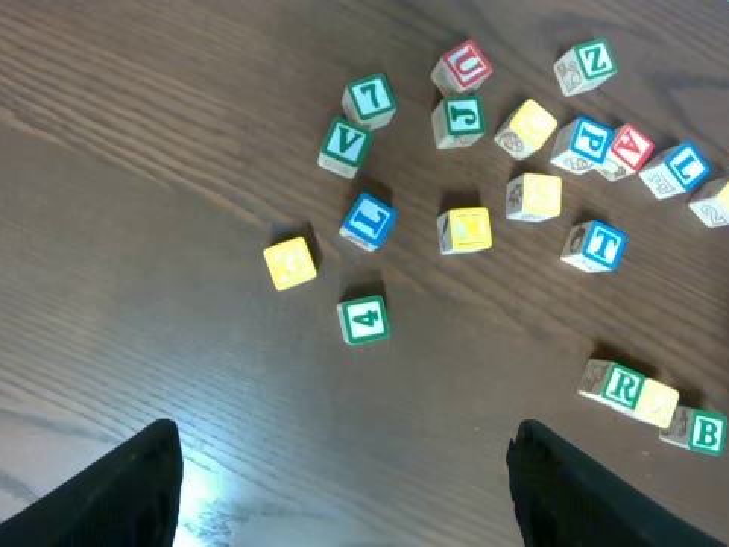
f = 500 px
### Which would a vertical shutter slit moving right-to-left across the frame expose first, the yellow block at x=532, y=123 or the yellow cube at x=289, y=260?
the yellow block

### If the arm carries something sideways from the yellow cube at x=289, y=260 to the yellow block at x=532, y=123, which direction does it move across the picture, right or left?
right

### If rows were numbered upward starting from the bottom edge, which of the yellow cube at x=289, y=260 or the yellow block at x=532, y=123 would be in a lower-numbered row?
the yellow cube

